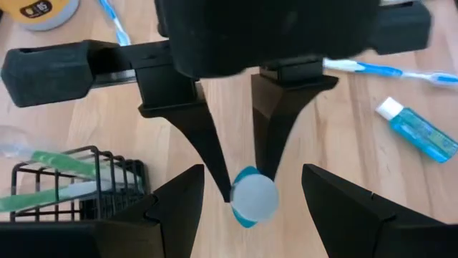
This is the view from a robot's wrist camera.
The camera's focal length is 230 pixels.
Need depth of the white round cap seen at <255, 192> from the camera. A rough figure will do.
11cm.
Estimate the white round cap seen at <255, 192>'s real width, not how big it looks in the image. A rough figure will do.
2cm.
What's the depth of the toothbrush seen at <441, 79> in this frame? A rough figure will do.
29cm.
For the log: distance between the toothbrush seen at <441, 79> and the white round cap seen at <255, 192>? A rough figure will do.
32cm.
